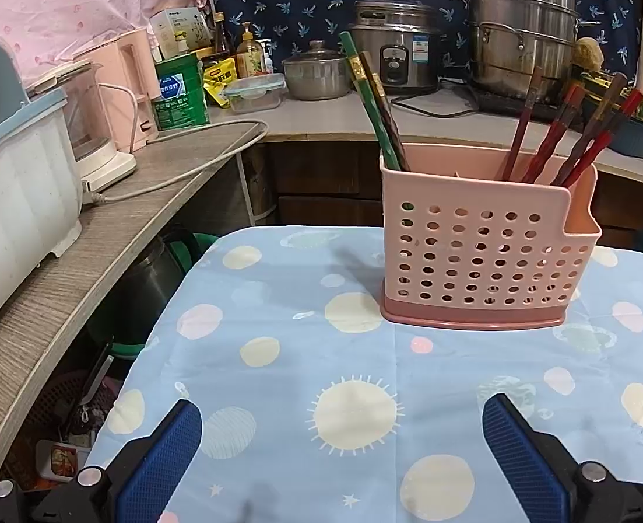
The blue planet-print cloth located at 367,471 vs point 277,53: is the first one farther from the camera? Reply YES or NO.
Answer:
NO
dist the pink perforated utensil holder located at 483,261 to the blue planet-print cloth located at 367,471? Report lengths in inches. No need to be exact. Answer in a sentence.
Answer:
The segment joining the pink perforated utensil holder located at 483,261 and the blue planet-print cloth located at 367,471 has a length of 7 in.
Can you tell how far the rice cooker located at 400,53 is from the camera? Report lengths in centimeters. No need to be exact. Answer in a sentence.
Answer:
The rice cooker located at 400,53 sits 77 cm from the camera.
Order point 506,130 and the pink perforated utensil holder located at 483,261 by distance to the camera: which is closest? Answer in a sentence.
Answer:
Point 506,130 and the pink perforated utensil holder located at 483,261 differ in depth, and the closer of them is the pink perforated utensil holder located at 483,261.
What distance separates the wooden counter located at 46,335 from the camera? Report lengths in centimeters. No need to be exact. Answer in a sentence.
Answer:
From where the picture was taken, the wooden counter located at 46,335 is about 26 cm away.
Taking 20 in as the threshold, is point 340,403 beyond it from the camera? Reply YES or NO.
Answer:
NO
